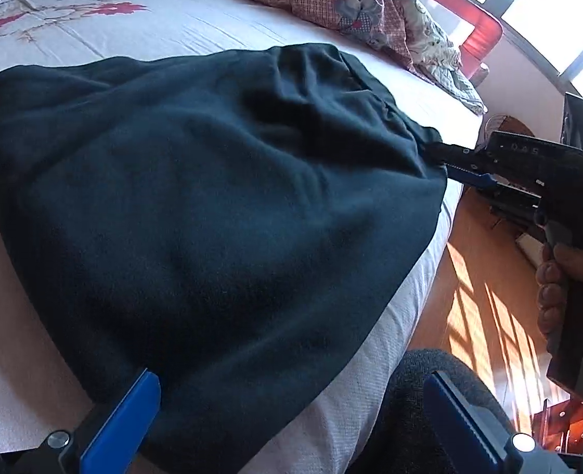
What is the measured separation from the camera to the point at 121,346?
0.102 meters

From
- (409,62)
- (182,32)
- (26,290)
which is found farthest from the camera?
(409,62)

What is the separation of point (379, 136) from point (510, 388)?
1.342 m

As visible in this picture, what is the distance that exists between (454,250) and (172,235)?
55.07 inches

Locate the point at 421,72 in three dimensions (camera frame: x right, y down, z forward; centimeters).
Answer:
(36.6, -48.9, 78.3)

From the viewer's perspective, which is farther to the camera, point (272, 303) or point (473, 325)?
point (473, 325)

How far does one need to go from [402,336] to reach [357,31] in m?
0.771

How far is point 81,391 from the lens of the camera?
0.102 meters

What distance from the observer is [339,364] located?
0.135 metres

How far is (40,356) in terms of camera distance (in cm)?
10.1

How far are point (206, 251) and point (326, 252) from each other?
0.058 meters

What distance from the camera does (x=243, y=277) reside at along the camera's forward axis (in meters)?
0.128

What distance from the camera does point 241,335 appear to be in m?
0.123

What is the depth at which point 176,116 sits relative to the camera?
0.153 metres

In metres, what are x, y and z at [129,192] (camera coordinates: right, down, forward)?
(-0.070, -0.022, 0.127)

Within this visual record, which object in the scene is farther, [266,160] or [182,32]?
[182,32]

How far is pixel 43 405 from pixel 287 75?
248 millimetres

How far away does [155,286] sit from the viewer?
0.367 ft

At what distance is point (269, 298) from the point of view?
132 mm

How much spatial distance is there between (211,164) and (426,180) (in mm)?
159

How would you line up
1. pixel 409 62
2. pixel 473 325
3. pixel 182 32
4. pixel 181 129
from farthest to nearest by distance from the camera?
pixel 473 325, pixel 409 62, pixel 182 32, pixel 181 129

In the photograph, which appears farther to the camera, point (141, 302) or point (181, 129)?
point (181, 129)

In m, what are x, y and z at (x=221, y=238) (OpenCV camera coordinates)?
(-0.030, 0.000, 0.133)
